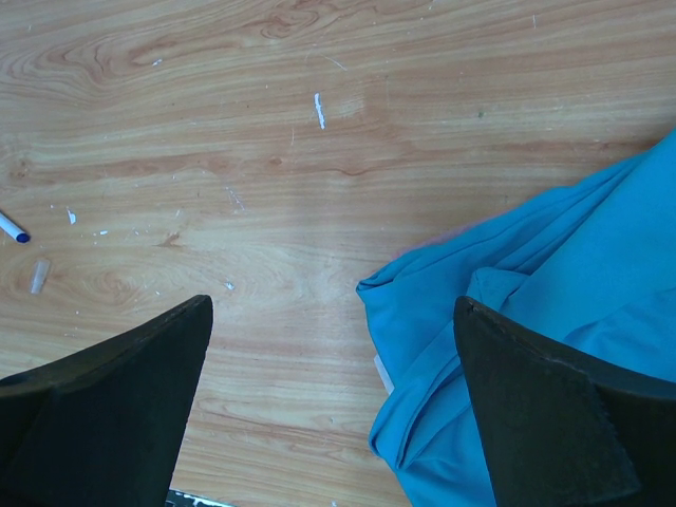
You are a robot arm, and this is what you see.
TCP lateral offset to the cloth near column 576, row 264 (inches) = right by 4.8
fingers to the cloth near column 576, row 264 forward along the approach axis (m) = 0.039
